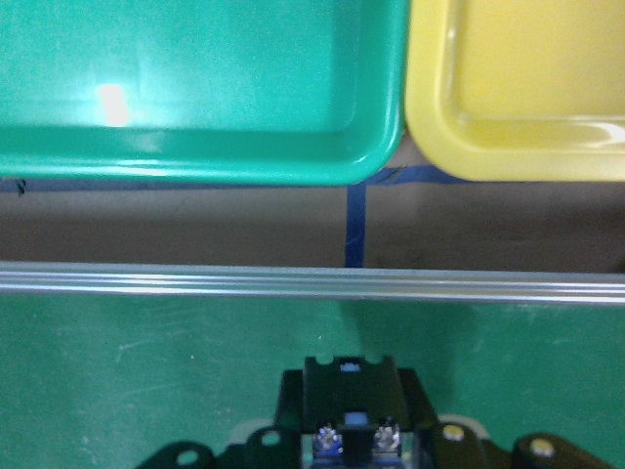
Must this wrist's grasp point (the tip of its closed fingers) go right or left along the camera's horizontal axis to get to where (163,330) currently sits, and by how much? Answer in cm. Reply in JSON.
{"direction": "left", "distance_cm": 7.6}

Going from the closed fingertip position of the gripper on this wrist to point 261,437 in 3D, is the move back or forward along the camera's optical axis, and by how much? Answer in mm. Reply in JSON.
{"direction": "back", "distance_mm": 48}

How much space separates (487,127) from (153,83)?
0.529 feet

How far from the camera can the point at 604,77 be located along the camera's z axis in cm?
21.0

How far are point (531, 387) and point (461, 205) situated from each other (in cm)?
9.3

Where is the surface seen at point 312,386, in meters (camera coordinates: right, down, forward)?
(-0.002, 0.046, 0.134)

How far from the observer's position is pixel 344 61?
21.1 cm

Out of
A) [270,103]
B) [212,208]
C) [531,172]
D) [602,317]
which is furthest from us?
[212,208]

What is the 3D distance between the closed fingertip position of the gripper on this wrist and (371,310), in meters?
0.037

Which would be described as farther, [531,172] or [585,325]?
[531,172]

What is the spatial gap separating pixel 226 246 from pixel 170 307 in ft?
0.224

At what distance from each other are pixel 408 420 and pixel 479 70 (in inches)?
6.40

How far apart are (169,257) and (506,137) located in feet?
0.605

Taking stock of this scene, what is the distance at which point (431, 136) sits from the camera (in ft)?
0.638

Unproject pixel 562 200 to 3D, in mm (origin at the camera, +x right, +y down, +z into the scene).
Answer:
(126, -16, 232)

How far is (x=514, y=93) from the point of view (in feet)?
0.701

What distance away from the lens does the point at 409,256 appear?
0.246m

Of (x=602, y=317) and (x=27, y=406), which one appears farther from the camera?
(x=27, y=406)

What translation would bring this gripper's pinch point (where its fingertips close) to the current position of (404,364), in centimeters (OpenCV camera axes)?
(2.5, -0.4, 3.0)

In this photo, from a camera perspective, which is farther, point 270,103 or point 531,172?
point 270,103

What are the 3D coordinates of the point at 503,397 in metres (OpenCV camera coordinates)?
(0.079, 0.071, 0.192)

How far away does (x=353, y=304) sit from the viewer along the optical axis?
0.181 meters

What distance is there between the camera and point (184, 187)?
239mm

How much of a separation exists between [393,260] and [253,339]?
0.095 m

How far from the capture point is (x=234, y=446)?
0.118 metres

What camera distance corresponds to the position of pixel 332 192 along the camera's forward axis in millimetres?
236

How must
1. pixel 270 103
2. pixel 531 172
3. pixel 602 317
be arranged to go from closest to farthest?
1. pixel 602 317
2. pixel 531 172
3. pixel 270 103
